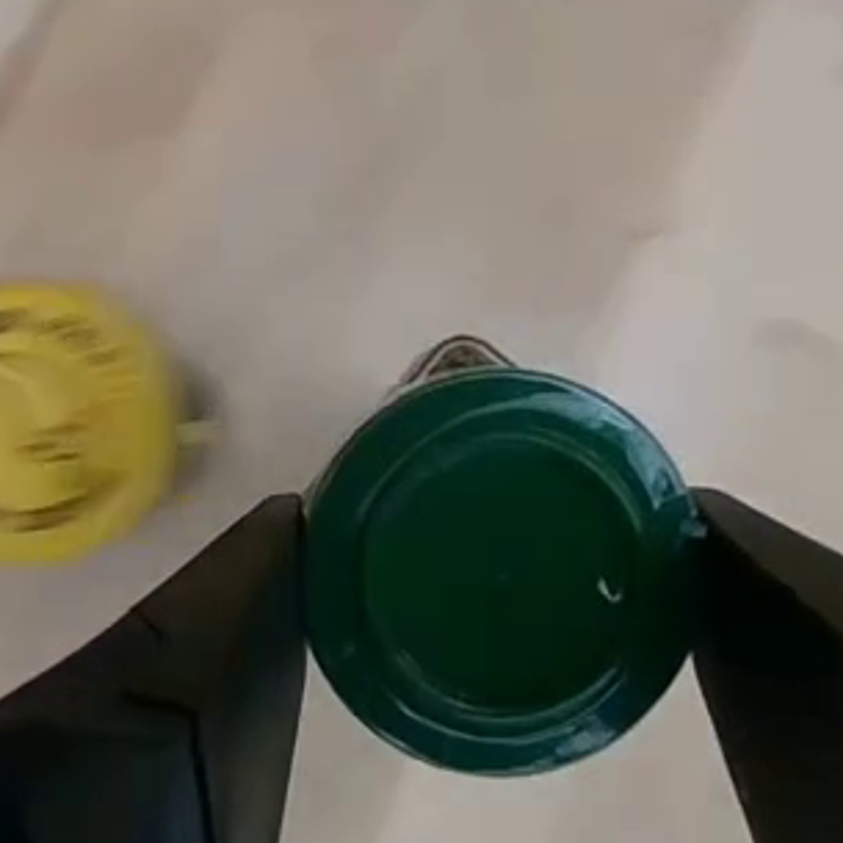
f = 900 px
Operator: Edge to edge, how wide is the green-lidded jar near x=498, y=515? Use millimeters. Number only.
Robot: 43
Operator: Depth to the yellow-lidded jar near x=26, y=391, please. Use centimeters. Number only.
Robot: 15.1
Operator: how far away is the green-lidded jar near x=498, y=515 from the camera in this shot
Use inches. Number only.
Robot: 3.8
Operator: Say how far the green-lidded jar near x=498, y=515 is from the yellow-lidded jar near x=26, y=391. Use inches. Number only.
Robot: 3.7
